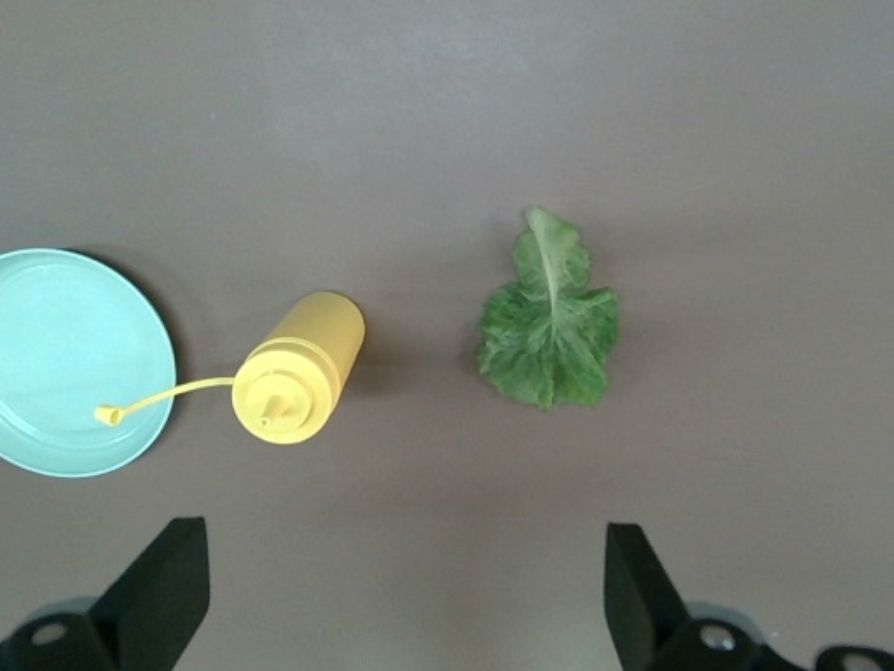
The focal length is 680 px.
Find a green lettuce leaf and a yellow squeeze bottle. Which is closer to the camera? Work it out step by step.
Green lettuce leaf: at (549, 331), depth ~ 55.0 cm
Yellow squeeze bottle: at (288, 383), depth ~ 39.9 cm
Compare the depths: 39.9 < 55.0
Closer: yellow squeeze bottle
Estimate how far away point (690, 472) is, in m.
0.598
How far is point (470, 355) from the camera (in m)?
0.577
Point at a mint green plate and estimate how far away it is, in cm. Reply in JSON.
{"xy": [44, 339], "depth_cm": 57.0}
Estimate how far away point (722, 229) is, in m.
0.550
